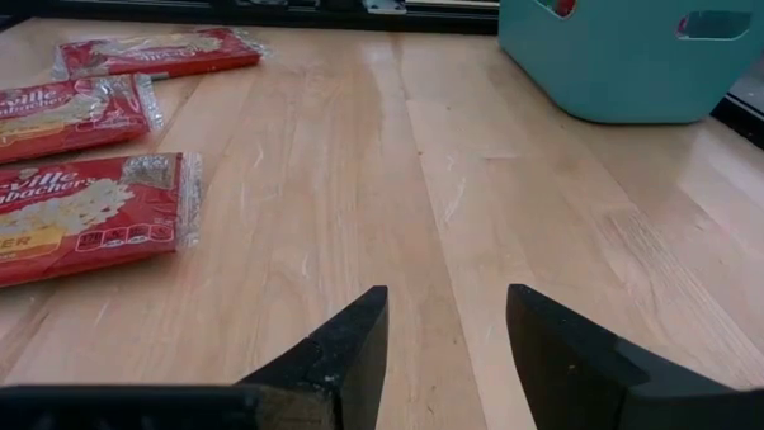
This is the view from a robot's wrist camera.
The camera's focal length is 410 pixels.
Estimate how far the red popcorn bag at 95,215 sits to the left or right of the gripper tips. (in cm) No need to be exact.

left 17 centimeters

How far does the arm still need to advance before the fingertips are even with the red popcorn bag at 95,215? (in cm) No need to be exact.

10 centimeters

